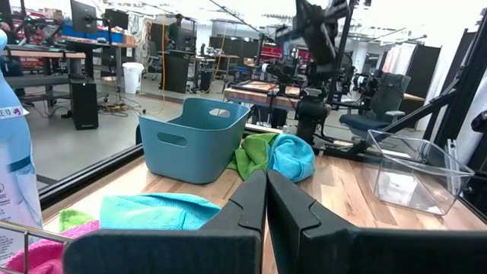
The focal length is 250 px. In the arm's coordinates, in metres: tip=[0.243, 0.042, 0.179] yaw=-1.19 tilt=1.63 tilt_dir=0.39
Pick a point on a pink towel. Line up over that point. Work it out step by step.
Pink towel: at (46, 250)
Where the gripper would land: below the picture
Error right in the picture ≈ -0.170 m
Error up in the picture ≈ 0.074 m
Picture right, in the arm's axes = (cos(yaw), sin(yaw)) = (cos(-1.19), sin(-1.19)) = (0.372, -0.928)
Picture up, in the arm's axes = (-sin(yaw), cos(yaw)) = (0.928, 0.372)
Move = error right × picture right + error up × picture up = -0.170 × (0.372, -0.928) + 0.074 × (0.928, 0.372) = (0.005, 0.185) m
New position = tip + move = (0.243, 0.042) + (0.005, 0.185) = (0.248, 0.227) m
Distance to move = √(0.005² + 0.185²) = 0.185 m
Lined up to begin with (within 0.02 m)? 0.185 ≥ 0.02, so no
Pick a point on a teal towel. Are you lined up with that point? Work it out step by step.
Teal towel: at (291, 160)
Where the gripper would land: below the picture
Error right in the picture ≈ 0.105 m
Error up in the picture ≈ 0.406 m
Picture right, in the arm's axes = (cos(yaw), sin(yaw)) = (cos(-1.19), sin(-1.19)) = (0.372, -0.928)
Picture up, in the arm's axes = (-sin(yaw), cos(yaw)) = (0.928, 0.372)
Move = error right × picture right + error up × picture up = 0.105 × (0.372, -0.928) + 0.406 × (0.928, 0.372) = (0.416, 0.054) m
New position = tip + move = (0.243, 0.042) + (0.416, 0.054) = (0.659, 0.096) m
Distance to move = √(0.416² + 0.054²) = 0.419 m
Lined up (within 0.02 m)? 0.419 ≥ 0.02, so no
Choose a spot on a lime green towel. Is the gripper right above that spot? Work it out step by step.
Lime green towel: at (251, 156)
Where the gripper would land: below the picture
Error right in the picture ≈ 0.017 m
Error up in the picture ≈ 0.417 m
Picture right, in the arm's axes = (cos(yaw), sin(yaw)) = (cos(-1.19), sin(-1.19)) = (0.372, -0.928)
Picture up, in the arm's axes = (-sin(yaw), cos(yaw)) = (0.928, 0.372)
Move = error right × picture right + error up × picture up = 0.017 × (0.372, -0.928) + 0.417 × (0.928, 0.372) = (0.393, 0.139) m
New position = tip + move = (0.243, 0.042) + (0.393, 0.139) = (0.636, 0.181) m
Distance to move = √(0.393² + 0.139²) = 0.417 m
Lined up (within 0.02 m)? 0.417 ≥ 0.02, so no
